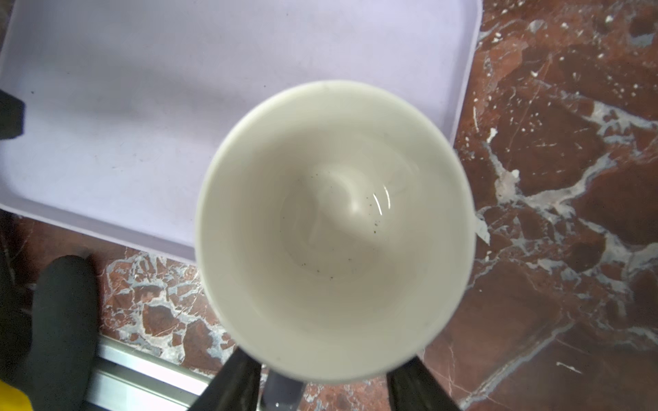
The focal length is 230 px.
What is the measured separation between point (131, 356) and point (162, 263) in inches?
2.55

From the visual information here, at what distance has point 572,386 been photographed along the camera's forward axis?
15.3cm

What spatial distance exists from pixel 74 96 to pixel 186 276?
0.15m

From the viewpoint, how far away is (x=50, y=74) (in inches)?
6.69

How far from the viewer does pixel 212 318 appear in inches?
6.39

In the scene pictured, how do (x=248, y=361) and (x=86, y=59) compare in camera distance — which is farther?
(x=86, y=59)

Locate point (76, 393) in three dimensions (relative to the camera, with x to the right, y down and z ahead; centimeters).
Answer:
(-16.0, 11.5, 15.3)

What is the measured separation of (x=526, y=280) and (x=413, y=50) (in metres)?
0.17

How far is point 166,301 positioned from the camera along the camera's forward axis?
0.16 m

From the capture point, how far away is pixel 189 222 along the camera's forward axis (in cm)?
16.2

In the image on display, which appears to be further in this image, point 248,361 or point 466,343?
point 466,343

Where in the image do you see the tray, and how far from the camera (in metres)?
[142, 106], 0.167 metres

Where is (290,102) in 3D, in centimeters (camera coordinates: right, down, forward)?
(-0.9, -3.1, 7.5)

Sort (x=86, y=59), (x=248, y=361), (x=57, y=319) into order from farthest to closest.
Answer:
(x=86, y=59) > (x=57, y=319) > (x=248, y=361)

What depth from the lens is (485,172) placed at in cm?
15.9

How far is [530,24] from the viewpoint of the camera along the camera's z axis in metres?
0.16

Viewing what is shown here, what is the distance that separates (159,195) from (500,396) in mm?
265

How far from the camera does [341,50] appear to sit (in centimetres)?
16.2
